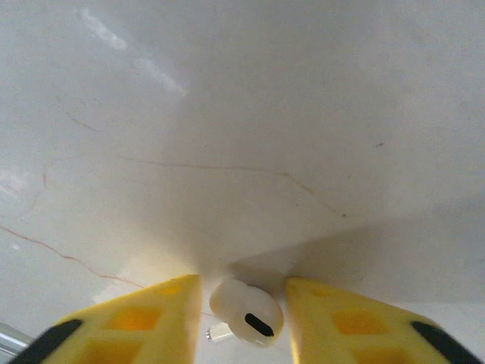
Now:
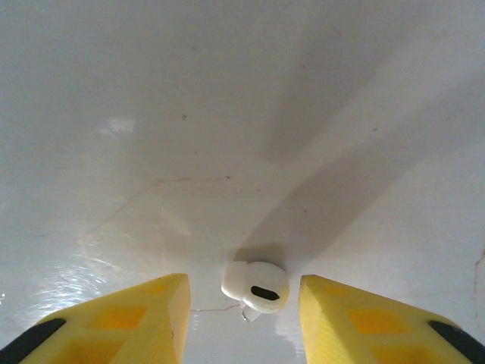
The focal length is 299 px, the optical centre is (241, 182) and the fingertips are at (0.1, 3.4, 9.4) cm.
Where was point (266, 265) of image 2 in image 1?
[264, 295]
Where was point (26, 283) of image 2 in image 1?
out of view
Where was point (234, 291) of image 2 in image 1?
[227, 314]
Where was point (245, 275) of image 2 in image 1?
[243, 298]
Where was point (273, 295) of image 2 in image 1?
[268, 330]
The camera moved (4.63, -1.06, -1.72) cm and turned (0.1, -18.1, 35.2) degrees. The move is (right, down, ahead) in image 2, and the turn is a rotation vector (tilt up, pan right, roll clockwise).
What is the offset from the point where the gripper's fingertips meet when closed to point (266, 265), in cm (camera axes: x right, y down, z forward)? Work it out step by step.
Same point in image 1: (264, 295)
Lens distortion: small
With the camera's turn undone = (264, 295) rotated by (-0.1, 18.1, -35.2) degrees = (430, 240)
Parallax in x = 430 - 266 = 164 px
Pixels from centre = 430 - 241 = 189 px
Depth = (focal length * move right - pixels from centre * move ahead) / parallax = (299 * 4.63 - 189 * (-1.72)) / 164 = (1384.37 - (-325.08)) / 164 = 1709.45 / 164 = 10.4 cm
Right of the camera = (x - centre x) * depth / focal length = (266 - 241) * 10.4 / 299 = 0.9 cm
Down from the camera = (y - centre y) * depth / focal length = (265 - 182) * 10.4 / 299 = 2.9 cm
Offset = (right, down, depth) - fingertips = (0.9, 2.9, 10.4) - (0.1, 3.4, 9.4) = (0.8, -0.5, 1.0) cm
Would the fingertips close on that exact spot? maybe
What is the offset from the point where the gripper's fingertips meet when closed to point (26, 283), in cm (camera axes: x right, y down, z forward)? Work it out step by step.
Same point in image 1: out of view, so can't triangulate
Depth ≈ 11.1 cm
Right of the camera = (x - centre x) * depth / focal length = (26 - 241) * 11.1 / 299 = -8.0 cm
Down from the camera = (y - centre y) * depth / focal length = (283 - 182) * 11.1 / 299 = 3.7 cm
Offset = (right, down, depth) - fingertips = (-8.0, 3.7, 11.1) - (0.1, 3.4, 9.4) = (-8.1, 0.3, 1.7) cm
Would the fingertips close on that exact spot? no
